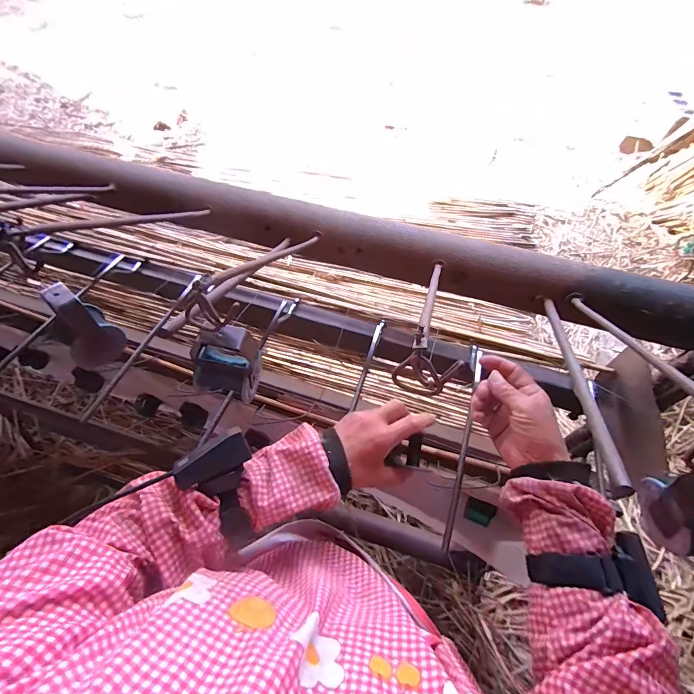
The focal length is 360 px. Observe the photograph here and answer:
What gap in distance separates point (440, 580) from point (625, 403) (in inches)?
35.77

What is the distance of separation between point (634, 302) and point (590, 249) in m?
2.200

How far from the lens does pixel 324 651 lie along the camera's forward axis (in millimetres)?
257

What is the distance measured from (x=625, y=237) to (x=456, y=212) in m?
1.066

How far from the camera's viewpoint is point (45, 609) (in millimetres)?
239

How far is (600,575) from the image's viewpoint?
315 millimetres

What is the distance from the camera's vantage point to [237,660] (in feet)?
0.720

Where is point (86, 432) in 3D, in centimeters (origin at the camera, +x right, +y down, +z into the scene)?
(-111.1, 36.3, 155.5)

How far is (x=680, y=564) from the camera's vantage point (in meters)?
1.261

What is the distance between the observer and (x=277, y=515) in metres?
0.357

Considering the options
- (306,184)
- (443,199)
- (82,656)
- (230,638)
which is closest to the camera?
(82,656)

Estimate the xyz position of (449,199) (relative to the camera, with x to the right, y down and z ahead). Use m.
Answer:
(0.654, -0.944, 2.337)

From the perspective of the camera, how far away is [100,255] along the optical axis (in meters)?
0.830

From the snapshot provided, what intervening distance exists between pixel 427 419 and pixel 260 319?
0.394 meters

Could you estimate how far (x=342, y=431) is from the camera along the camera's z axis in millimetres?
411

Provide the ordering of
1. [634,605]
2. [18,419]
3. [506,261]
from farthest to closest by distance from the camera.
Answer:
[18,419], [506,261], [634,605]

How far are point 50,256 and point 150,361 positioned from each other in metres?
0.314

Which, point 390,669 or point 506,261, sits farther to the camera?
point 506,261

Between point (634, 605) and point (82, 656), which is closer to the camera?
point (82, 656)

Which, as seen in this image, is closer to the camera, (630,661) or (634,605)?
(630,661)

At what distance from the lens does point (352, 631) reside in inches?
11.00

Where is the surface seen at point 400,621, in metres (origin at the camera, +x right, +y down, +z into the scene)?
(0.043, 0.220, 0.292)

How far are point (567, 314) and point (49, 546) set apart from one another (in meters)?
0.552
